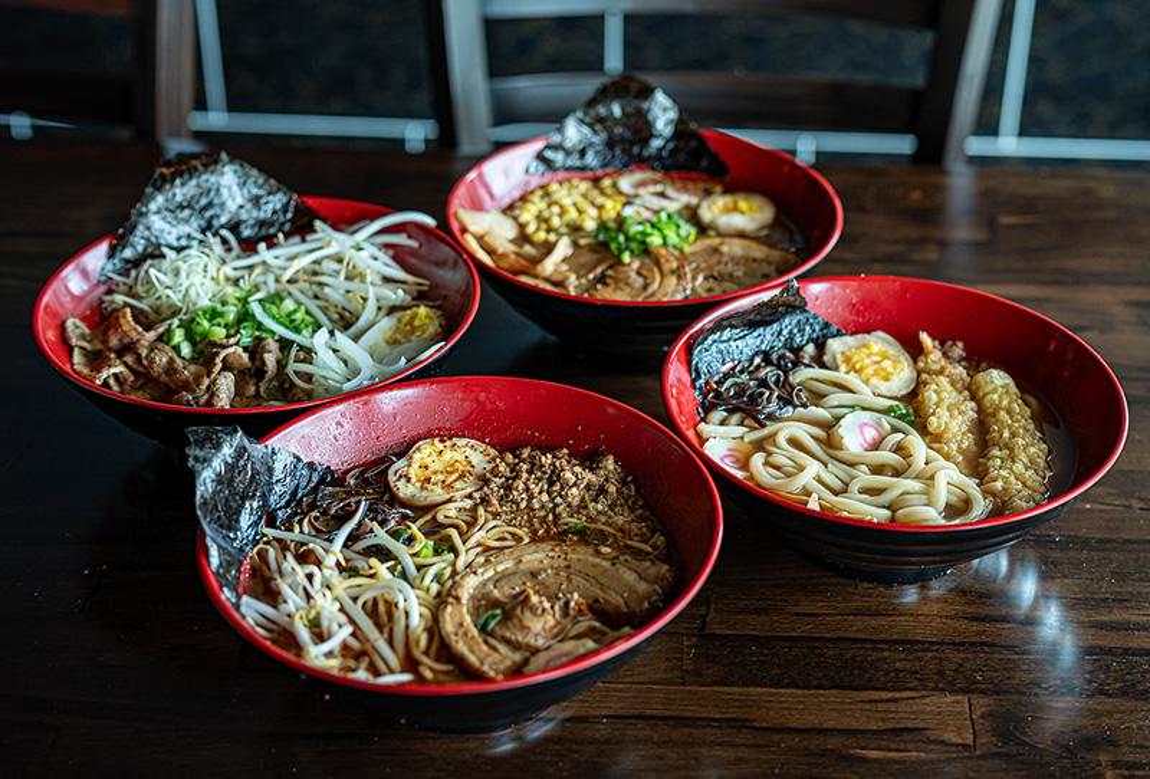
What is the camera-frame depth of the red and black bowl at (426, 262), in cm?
64.2
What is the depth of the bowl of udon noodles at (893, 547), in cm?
57.3
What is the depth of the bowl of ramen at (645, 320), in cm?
72.4
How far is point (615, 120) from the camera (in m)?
0.800
